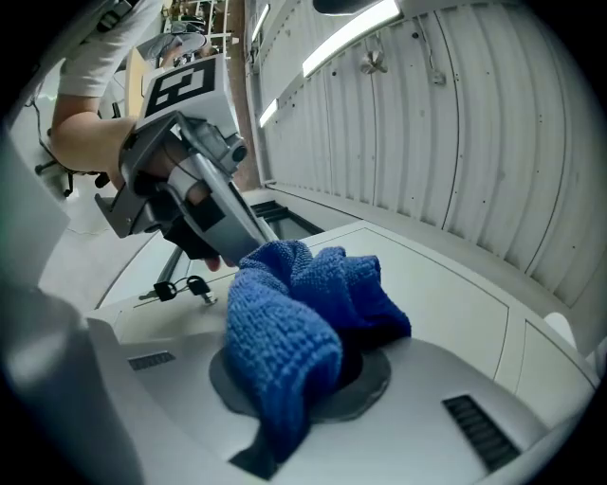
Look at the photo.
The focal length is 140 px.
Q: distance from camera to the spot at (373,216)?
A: 4.3 feet
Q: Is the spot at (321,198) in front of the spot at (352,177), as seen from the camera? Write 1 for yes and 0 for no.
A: 0
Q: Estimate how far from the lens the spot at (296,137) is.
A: 7.9 feet
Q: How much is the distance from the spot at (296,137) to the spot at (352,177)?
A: 5.4 feet
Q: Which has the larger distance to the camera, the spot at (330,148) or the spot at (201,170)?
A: the spot at (330,148)
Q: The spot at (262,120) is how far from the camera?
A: 8.6 feet
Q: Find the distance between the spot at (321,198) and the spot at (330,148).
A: 2.4 feet
